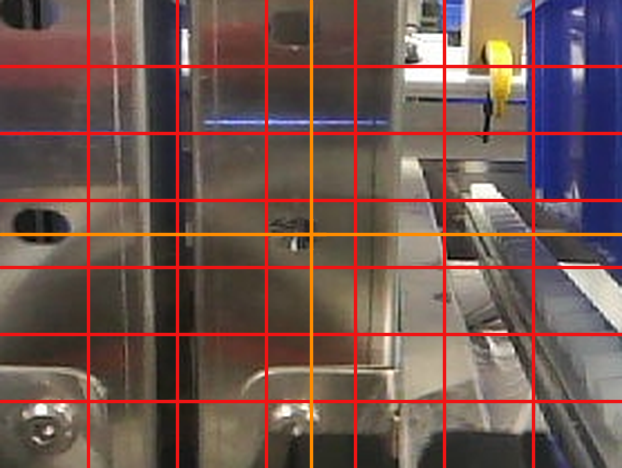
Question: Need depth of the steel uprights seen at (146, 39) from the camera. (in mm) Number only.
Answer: 246

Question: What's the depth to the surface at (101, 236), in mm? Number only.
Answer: 259

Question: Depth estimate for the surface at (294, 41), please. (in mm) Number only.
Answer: 248

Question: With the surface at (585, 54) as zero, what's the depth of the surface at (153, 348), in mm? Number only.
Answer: -353

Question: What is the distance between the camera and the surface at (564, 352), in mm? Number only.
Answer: 525

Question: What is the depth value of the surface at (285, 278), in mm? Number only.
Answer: 266

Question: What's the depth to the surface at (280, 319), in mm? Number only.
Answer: 269

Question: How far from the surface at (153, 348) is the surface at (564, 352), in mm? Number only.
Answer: 306

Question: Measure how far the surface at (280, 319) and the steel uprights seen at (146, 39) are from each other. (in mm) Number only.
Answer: 74

